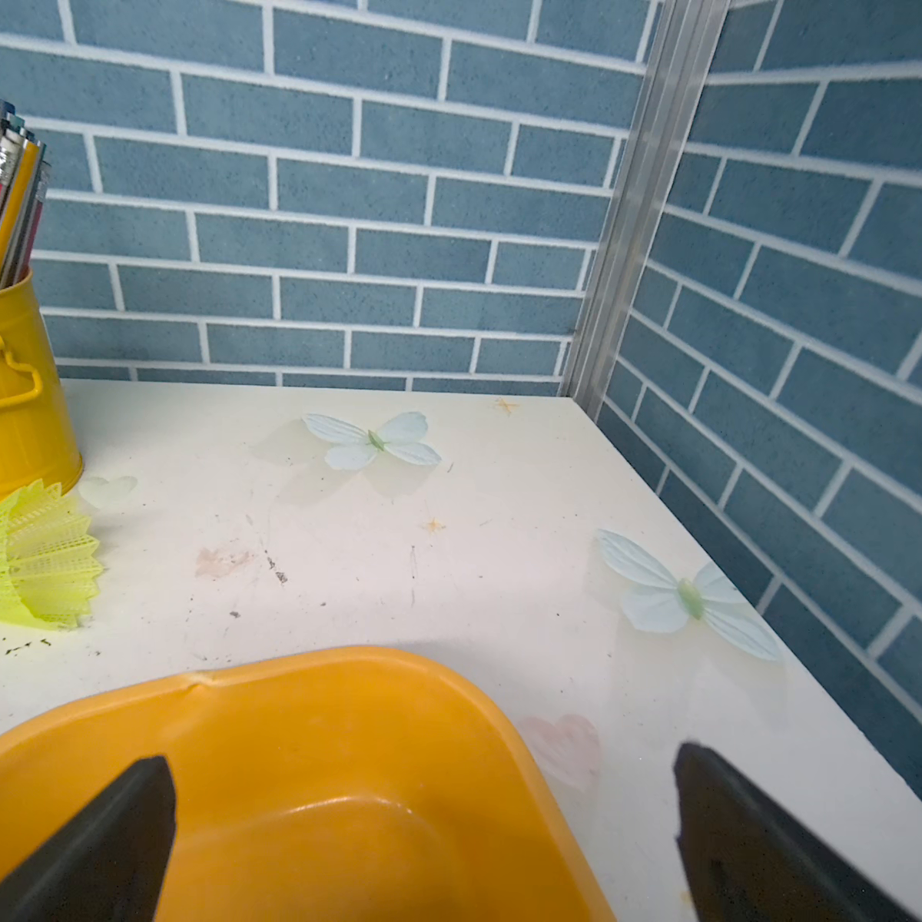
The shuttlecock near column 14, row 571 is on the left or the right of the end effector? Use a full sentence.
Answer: To reach the shuttlecock near column 14, row 571, the hand has to go left.
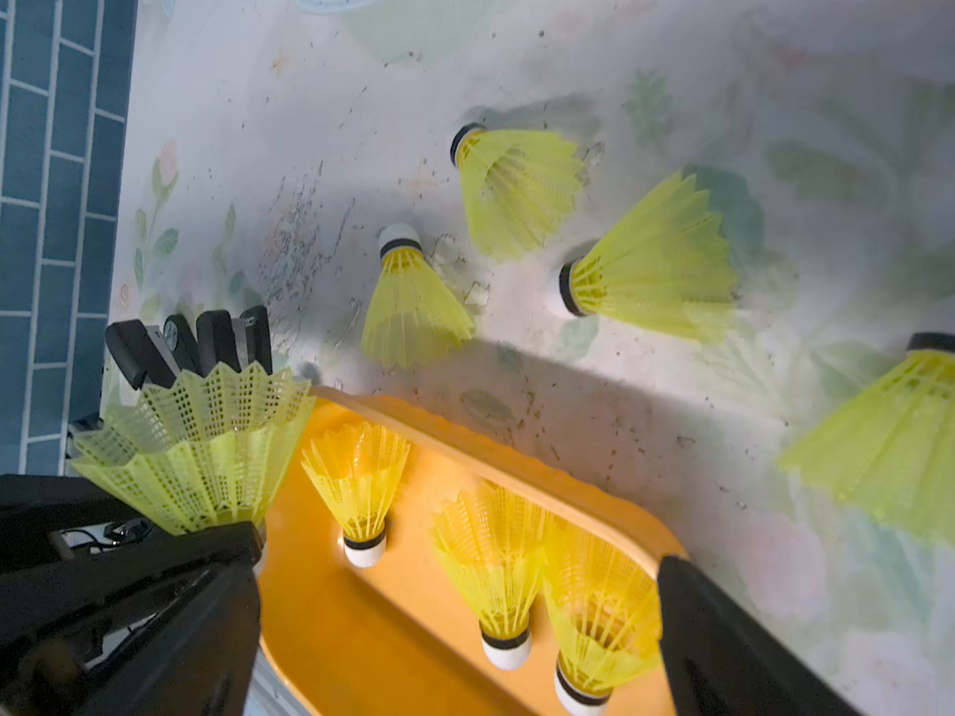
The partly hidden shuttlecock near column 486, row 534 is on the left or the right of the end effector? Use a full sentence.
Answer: To reach the partly hidden shuttlecock near column 486, row 534, the hand has to go right.
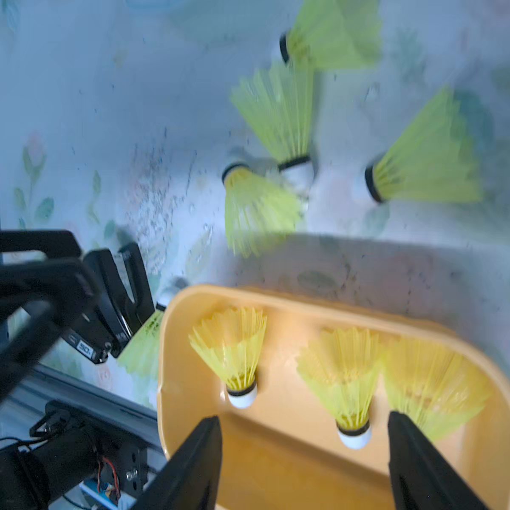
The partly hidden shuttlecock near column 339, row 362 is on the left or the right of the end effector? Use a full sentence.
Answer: To reach the partly hidden shuttlecock near column 339, row 362, the hand has to go right.
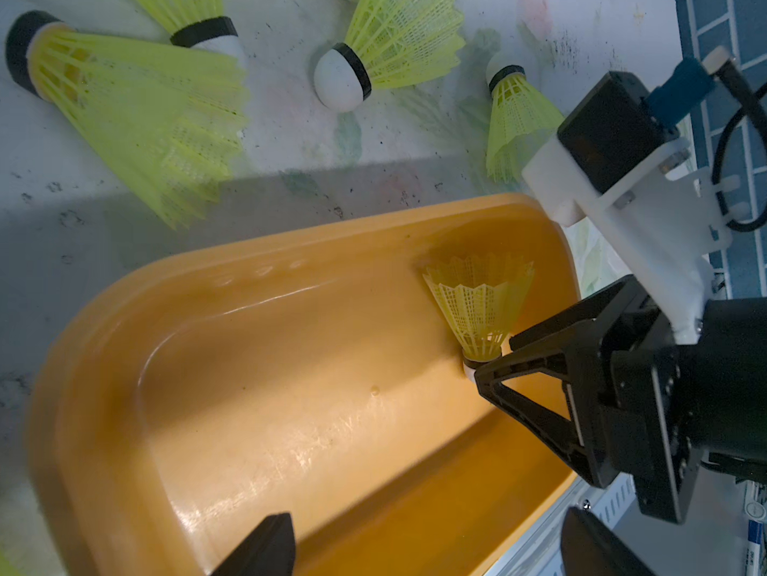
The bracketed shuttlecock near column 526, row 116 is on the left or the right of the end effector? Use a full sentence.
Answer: To reach the bracketed shuttlecock near column 526, row 116, the hand has to go right.
